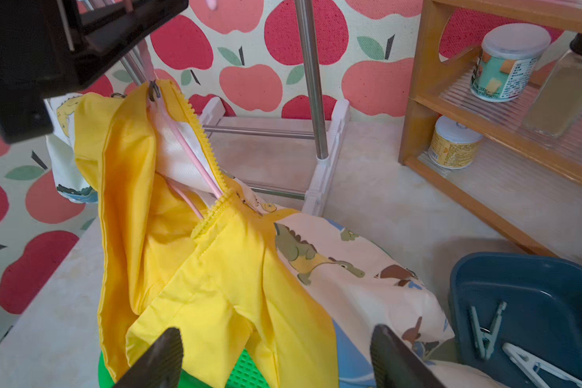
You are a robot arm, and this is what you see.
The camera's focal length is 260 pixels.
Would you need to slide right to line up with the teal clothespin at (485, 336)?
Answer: yes
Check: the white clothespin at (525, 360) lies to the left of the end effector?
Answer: no
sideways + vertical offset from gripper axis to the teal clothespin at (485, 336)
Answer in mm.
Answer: Shift 271mm right and 221mm down.
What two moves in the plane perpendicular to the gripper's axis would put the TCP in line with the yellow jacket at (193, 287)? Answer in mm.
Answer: Move 60mm left and 59mm down.
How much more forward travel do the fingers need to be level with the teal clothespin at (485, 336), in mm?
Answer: Estimated 167mm.
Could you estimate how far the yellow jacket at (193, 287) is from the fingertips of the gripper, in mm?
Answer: roughly 119mm
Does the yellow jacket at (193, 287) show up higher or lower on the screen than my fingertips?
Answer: In the image, the yellow jacket at (193, 287) appears higher than the fingertips.
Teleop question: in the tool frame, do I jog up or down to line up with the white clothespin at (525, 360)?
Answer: Shift down.
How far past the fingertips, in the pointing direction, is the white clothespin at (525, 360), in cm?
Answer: Still 14.5cm.
